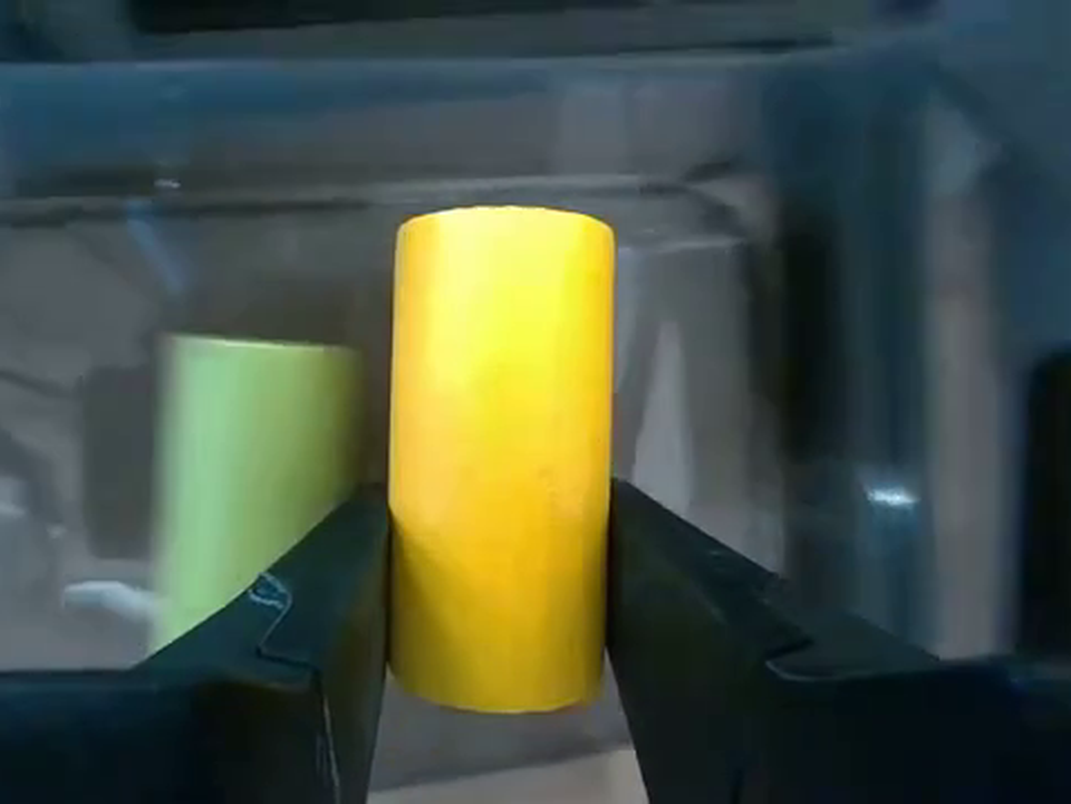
- the yellow cylinder broader than 1 centimeter
True or false?
- true
- Which one is closer to the lens, the pale green block or the yellow cylinder, in this image? Reply in plain English.
- Between the pale green block and the yellow cylinder, the one that comes first in depth is the yellow cylinder.
- What's the overall length of the yellow cylinder? Use cm. No need to be exact. Reply in plain English.
- At its longest, the yellow cylinder measures roughly 6 centimeters.
